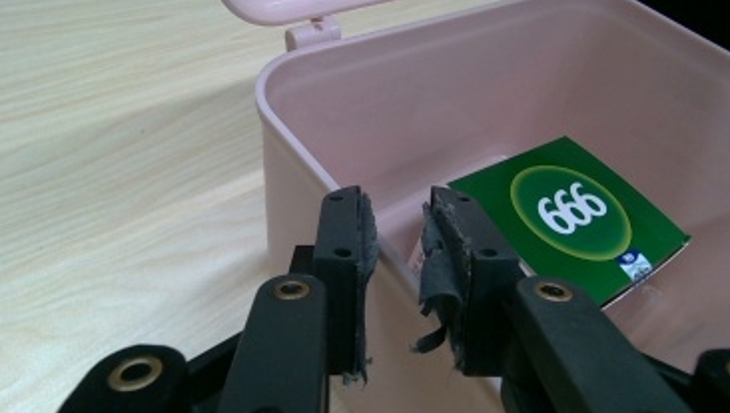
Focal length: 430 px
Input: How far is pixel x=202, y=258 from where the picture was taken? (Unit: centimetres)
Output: 23.5 cm.
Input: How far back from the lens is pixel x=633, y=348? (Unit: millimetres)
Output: 58 mm.
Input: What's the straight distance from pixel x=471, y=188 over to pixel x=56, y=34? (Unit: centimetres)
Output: 34.9 cm.
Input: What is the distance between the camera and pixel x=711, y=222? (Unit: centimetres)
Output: 23.6 cm.
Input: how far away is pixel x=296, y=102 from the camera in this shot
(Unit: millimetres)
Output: 163 mm.
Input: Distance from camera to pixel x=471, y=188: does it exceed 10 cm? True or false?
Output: True.
